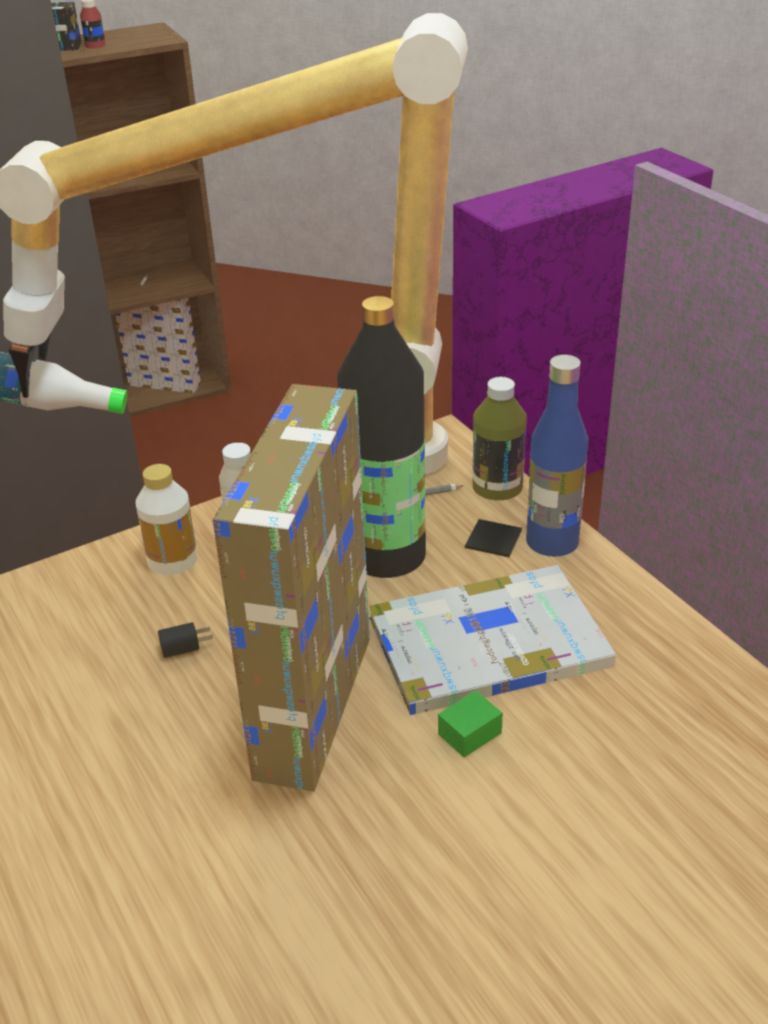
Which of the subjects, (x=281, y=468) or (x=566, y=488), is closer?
(x=281, y=468)

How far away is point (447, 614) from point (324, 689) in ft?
0.70

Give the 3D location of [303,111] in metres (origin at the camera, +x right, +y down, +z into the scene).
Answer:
(-0.082, -0.410, 1.191)

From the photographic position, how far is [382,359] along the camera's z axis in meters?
1.13

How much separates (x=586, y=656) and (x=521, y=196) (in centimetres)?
160.6

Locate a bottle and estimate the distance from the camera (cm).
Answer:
(389, 441), 117.2 cm

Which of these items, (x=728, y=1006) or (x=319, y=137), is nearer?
(x=728, y=1006)

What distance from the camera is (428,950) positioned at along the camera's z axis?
91.6cm

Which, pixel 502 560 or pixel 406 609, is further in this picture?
pixel 502 560

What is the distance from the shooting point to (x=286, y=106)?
1.19 m

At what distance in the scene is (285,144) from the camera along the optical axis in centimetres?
366.7

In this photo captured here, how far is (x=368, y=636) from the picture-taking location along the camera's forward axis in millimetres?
1192

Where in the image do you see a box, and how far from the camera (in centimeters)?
(296, 582), 90.4 centimeters

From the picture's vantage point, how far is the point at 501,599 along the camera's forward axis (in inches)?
48.02

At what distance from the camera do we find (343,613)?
1071 mm

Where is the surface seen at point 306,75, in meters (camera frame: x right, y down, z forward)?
(-0.079, -0.444, 1.183)

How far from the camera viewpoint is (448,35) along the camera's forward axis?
1132 millimetres

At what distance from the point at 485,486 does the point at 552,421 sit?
19.0 cm

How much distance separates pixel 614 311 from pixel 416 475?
1.61 m
